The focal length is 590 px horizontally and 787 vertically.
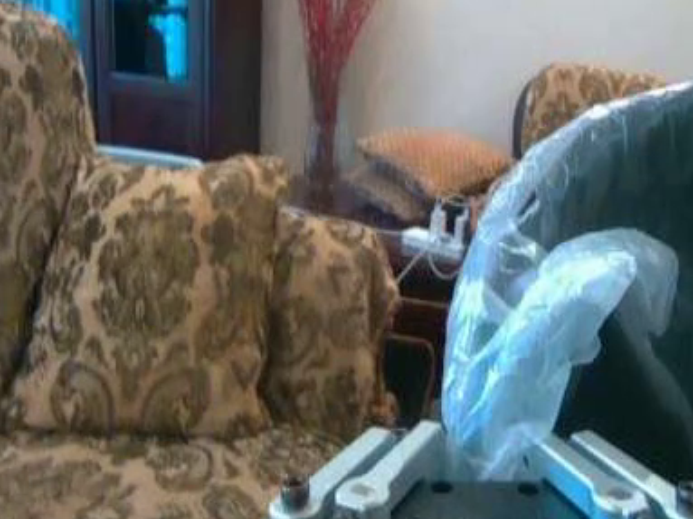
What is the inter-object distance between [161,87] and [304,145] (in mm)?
590

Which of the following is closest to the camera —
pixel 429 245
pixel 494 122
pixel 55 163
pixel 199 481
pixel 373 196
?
pixel 199 481

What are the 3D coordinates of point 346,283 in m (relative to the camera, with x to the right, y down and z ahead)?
(0.004, 0.031, 1.103)

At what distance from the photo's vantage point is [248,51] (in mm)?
2419

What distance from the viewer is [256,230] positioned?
1.082m

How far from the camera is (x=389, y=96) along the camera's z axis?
7.923 ft

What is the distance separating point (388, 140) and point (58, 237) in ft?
3.769

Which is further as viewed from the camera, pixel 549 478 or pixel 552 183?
pixel 552 183

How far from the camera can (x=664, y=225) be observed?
8.50 inches

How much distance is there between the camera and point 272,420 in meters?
1.100

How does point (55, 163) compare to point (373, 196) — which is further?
point (373, 196)

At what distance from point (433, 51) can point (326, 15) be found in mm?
439

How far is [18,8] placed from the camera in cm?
120.5

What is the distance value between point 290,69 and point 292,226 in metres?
1.464

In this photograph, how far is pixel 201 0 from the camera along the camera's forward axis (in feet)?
7.029

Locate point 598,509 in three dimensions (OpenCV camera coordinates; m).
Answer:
(0.051, 0.039, 0.115)

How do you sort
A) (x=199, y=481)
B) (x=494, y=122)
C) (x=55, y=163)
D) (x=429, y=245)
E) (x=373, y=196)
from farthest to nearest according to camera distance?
(x=494, y=122), (x=373, y=196), (x=429, y=245), (x=55, y=163), (x=199, y=481)

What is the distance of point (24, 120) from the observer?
1.163 m

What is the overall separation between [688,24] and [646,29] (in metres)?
0.155

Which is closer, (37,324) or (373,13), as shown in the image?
(37,324)

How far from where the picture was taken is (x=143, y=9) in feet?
7.518

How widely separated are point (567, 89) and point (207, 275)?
142.0 cm

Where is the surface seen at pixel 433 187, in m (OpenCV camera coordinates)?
(0.276, -0.173, 1.817)
